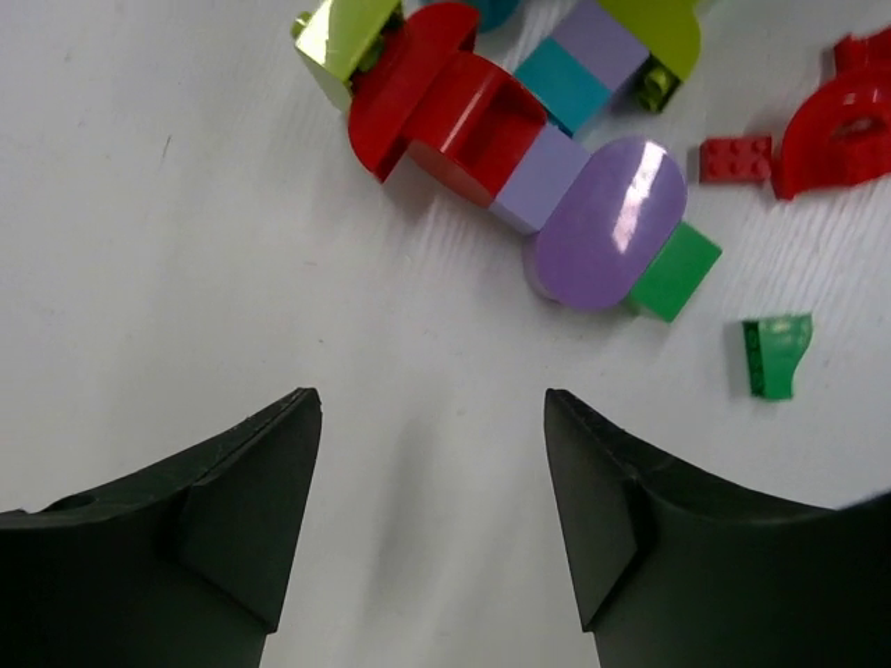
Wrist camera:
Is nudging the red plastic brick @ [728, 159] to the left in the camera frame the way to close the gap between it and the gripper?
Yes

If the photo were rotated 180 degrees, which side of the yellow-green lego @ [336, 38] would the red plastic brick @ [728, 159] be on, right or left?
Left

